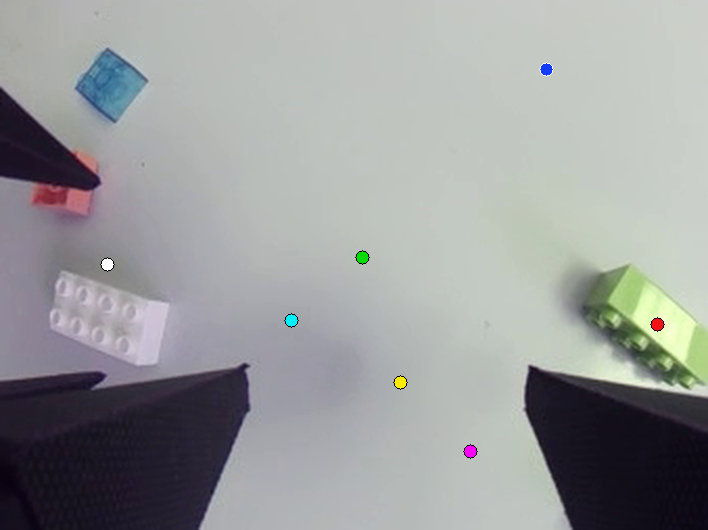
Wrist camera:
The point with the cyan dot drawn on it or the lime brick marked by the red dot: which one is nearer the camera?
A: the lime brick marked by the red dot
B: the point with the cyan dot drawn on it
A

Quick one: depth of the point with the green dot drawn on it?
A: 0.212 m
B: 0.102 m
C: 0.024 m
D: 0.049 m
A

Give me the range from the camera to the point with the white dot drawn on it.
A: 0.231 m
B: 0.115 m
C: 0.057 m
A

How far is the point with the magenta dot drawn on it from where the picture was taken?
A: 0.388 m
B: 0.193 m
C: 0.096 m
B

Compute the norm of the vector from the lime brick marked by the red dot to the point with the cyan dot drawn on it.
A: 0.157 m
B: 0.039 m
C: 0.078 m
A

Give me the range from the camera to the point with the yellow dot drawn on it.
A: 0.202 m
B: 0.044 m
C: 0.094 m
A

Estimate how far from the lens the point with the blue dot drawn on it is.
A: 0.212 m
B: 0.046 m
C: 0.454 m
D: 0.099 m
A

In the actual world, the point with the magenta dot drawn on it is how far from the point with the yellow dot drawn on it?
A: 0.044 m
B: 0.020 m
A

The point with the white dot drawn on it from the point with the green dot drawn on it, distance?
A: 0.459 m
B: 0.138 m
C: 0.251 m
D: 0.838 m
B

